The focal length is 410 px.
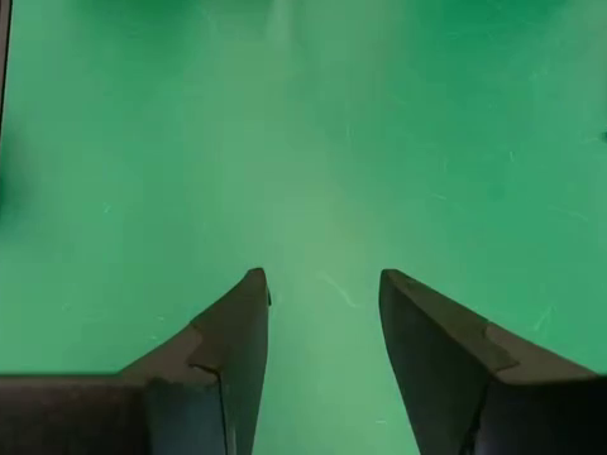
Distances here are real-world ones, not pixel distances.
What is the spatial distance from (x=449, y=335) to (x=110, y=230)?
0.31 metres

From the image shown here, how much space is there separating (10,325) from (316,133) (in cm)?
29.2

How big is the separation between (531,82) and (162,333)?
1.386ft

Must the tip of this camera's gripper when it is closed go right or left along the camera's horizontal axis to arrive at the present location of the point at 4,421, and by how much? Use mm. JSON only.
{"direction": "left", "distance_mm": 30}

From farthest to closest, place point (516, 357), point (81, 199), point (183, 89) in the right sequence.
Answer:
1. point (183, 89)
2. point (81, 199)
3. point (516, 357)

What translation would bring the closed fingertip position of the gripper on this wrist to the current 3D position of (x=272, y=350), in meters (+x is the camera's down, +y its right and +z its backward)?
(0.078, -0.029, -0.211)

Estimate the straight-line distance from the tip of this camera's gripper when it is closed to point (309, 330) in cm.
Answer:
22.8

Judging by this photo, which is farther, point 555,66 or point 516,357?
point 555,66

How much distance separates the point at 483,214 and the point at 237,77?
257 millimetres

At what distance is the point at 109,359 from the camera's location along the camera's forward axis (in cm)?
30.0

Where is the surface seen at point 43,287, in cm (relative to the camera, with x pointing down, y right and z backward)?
(4.7, -20.1, -30.4)

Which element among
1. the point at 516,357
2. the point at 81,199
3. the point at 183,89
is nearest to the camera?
the point at 516,357

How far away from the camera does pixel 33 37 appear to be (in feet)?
1.16

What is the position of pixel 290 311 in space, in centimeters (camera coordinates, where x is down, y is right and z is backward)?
(6.8, -1.1, -32.9)

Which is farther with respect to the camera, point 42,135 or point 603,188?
point 603,188

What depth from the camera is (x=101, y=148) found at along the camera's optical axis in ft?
1.11

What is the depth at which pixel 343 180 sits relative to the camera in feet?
1.20

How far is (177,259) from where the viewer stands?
1.068 ft

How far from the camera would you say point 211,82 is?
1.208 ft

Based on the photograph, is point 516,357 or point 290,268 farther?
point 290,268

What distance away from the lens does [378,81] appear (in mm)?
394

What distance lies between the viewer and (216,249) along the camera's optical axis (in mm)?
332

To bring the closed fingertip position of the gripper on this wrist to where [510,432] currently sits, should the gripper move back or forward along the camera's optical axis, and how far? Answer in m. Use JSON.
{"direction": "back", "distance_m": 0.053}

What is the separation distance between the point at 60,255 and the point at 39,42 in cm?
20.0

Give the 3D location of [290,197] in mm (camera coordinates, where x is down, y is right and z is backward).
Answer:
(-26, -12, -352)

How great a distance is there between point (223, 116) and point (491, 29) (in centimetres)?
29.4

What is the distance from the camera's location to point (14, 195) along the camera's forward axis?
1.042 ft
